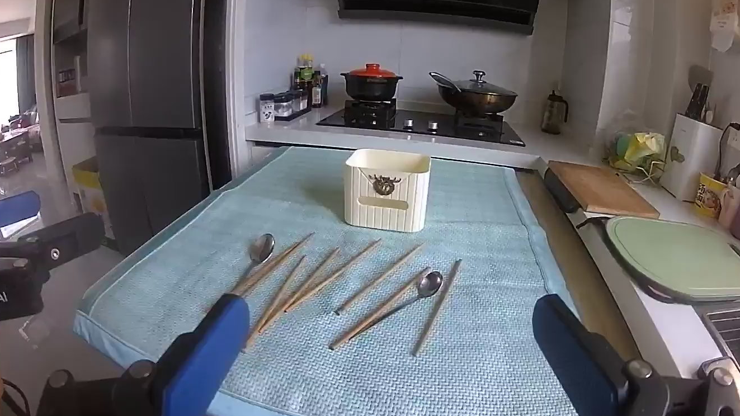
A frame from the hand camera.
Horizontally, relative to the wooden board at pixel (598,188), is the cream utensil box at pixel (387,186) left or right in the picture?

left

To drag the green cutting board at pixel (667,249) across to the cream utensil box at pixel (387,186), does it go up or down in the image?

up

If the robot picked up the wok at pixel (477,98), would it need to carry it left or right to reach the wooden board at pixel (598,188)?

right

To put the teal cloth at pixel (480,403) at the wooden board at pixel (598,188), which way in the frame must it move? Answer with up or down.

up

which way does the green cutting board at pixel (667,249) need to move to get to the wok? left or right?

left

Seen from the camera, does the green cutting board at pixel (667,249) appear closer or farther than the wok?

closer

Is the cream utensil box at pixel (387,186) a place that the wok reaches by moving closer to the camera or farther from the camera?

closer

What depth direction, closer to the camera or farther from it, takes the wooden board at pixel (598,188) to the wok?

farther

